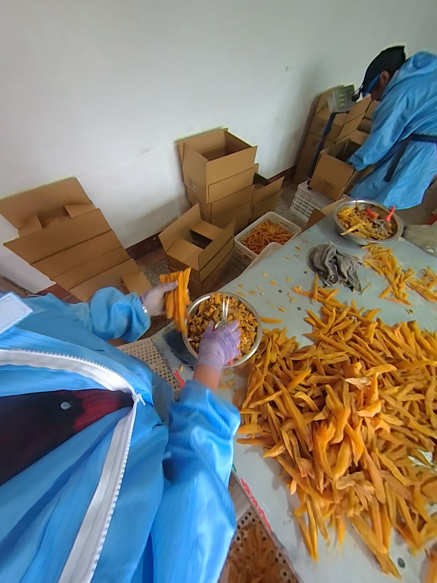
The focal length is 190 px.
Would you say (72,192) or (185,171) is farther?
(185,171)

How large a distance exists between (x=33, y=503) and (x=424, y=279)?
1.241m

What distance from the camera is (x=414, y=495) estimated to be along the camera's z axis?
1.533 feet

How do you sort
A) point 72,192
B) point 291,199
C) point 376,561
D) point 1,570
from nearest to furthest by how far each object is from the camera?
point 1,570 < point 376,561 < point 72,192 < point 291,199

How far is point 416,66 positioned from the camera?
3.895 feet

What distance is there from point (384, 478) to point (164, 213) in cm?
188.2

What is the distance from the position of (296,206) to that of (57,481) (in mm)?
2638

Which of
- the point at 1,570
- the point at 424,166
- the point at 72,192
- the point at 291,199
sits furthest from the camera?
the point at 291,199

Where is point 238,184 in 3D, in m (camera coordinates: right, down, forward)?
(0.151, -0.812, 1.454)

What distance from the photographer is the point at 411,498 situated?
1.528 feet

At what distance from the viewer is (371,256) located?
35.13 inches

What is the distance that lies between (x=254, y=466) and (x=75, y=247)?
1.183 m

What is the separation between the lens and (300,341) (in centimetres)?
68.7

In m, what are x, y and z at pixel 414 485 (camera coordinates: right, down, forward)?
(0.486, 0.483, 0.474)

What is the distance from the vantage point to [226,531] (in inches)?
9.29

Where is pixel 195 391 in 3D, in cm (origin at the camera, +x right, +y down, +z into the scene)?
(-4.3, 18.7, 35.5)

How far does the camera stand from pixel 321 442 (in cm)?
43.3

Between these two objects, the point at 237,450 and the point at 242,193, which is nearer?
the point at 237,450

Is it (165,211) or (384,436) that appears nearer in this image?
(384,436)

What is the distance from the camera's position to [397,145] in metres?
1.320

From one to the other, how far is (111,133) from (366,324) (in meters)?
1.646

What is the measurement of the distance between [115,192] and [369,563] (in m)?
2.119

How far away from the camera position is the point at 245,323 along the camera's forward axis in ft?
2.135
